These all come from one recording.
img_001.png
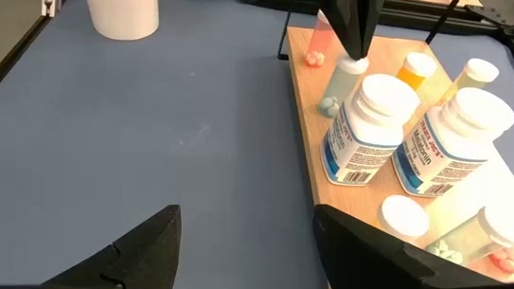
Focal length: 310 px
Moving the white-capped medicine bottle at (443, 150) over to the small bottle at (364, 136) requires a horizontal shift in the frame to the left.
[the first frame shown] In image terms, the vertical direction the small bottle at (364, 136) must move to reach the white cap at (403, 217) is down.
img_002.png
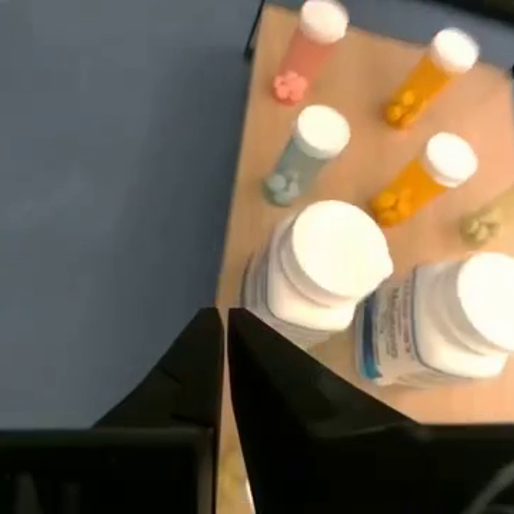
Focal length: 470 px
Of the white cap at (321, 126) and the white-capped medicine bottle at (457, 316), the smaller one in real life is the white cap.
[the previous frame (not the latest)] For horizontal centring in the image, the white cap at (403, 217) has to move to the left.
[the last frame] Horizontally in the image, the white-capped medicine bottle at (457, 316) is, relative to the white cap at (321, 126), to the right.
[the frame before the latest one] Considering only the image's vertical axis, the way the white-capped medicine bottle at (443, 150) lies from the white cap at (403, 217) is up.
